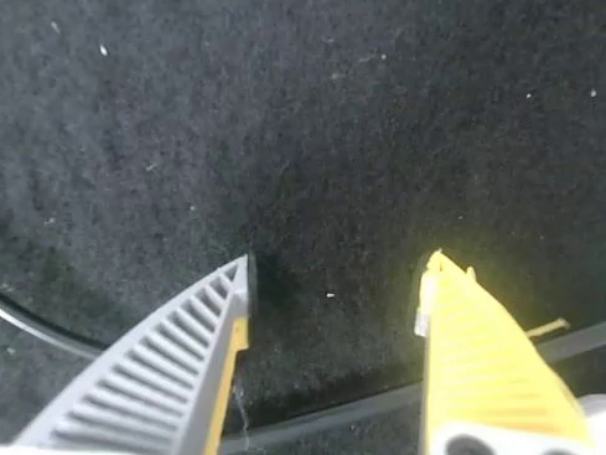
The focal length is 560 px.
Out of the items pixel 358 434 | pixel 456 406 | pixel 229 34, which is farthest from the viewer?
pixel 358 434

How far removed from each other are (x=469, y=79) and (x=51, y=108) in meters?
0.084

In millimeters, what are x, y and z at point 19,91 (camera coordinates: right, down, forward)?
(-56, -27, 112)

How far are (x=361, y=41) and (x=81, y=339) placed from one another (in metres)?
0.085

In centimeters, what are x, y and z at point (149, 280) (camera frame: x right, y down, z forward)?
(-3.3, 1.1, 12.1)

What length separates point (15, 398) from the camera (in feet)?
0.415

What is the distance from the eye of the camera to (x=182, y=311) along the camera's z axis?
102 mm

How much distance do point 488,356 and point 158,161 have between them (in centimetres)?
7.3

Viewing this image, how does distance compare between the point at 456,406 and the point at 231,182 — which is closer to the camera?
the point at 456,406

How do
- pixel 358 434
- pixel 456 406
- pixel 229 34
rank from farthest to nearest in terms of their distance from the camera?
pixel 358 434
pixel 229 34
pixel 456 406

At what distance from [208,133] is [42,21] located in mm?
38

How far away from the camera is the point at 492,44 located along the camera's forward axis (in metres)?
0.111

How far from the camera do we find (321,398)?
0.129 meters

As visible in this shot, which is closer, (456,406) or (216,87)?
(456,406)

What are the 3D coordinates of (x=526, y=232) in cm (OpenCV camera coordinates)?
(4.8, 0.1, 12.1)

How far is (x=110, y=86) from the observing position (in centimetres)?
11.2

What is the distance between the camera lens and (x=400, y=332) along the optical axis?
0.411 ft

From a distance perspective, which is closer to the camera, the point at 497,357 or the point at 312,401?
the point at 497,357

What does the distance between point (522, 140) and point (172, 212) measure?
74 mm

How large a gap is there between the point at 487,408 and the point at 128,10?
0.095 m

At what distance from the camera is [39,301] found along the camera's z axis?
0.400 feet

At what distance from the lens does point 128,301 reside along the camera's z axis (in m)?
0.122

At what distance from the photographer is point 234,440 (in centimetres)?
12.7
